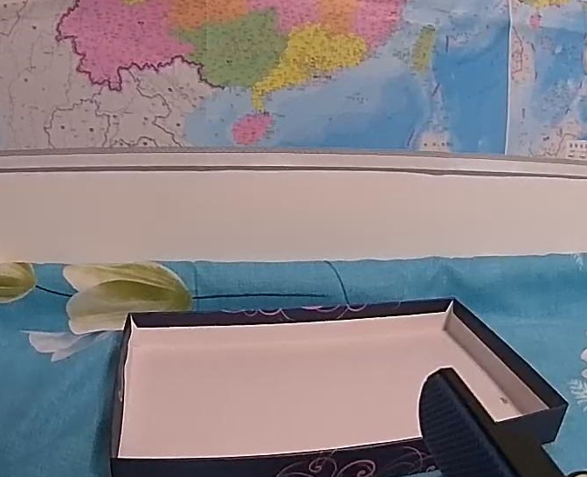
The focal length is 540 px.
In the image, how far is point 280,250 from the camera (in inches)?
21.10

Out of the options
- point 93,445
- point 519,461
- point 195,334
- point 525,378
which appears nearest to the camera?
point 519,461

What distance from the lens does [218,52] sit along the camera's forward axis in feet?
1.549

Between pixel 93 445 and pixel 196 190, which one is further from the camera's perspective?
pixel 196 190

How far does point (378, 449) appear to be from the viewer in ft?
0.944

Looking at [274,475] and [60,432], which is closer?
[274,475]

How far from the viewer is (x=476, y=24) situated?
506 mm

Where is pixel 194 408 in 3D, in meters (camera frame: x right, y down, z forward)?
(-0.066, 0.119, 0.357)

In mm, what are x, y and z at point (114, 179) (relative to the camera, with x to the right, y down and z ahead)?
(-168, -56, 488)

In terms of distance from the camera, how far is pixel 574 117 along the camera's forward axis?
0.557 meters

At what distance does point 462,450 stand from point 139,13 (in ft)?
1.527

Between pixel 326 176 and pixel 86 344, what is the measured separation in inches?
10.78

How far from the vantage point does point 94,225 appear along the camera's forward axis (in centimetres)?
49.6

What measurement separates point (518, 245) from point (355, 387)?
0.990 feet

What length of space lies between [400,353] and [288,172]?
200mm

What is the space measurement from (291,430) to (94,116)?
32.9 centimetres

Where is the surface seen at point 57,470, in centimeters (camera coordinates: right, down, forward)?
(-13.6, 14.1, 27.7)

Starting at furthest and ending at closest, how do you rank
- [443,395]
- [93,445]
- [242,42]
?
[242,42] → [93,445] → [443,395]

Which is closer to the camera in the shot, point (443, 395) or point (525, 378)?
point (443, 395)

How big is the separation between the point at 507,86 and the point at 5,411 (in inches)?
21.91

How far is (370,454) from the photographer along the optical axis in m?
0.288

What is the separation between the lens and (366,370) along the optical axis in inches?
16.60

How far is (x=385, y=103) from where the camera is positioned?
513 millimetres
